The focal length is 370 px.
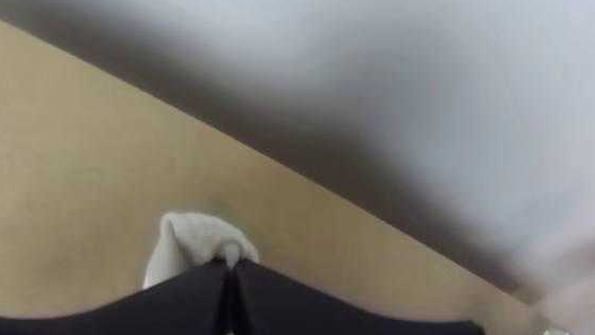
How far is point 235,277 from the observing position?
83 mm

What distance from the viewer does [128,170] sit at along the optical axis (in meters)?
0.137

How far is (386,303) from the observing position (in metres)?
0.205

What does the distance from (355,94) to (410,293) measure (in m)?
0.219

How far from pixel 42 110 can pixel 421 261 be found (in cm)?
25.0

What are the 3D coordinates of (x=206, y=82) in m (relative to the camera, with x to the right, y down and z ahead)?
(-0.095, -0.090, 0.375)

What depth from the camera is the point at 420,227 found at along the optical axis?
1.877 feet

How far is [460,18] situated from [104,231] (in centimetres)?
32.8

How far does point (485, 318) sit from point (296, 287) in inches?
11.97

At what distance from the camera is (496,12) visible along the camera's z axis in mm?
288

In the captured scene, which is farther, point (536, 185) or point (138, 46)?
point (536, 185)

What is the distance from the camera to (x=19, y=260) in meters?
0.092

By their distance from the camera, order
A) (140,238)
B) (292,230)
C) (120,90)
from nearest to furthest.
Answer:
1. (140,238)
2. (120,90)
3. (292,230)

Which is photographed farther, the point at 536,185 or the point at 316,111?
the point at 536,185

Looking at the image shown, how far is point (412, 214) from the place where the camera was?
0.547 metres

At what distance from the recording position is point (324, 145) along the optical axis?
0.443 m

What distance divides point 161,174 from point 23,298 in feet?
0.250

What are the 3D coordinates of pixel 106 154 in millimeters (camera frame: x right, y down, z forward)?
(-75, -5, 133)

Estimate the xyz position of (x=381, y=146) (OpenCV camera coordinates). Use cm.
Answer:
(10.2, -2.5, 43.7)

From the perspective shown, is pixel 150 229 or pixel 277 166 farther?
pixel 277 166

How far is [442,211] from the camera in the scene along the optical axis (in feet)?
1.760

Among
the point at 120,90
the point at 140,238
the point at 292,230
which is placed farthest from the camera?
the point at 292,230

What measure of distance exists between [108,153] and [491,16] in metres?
0.334
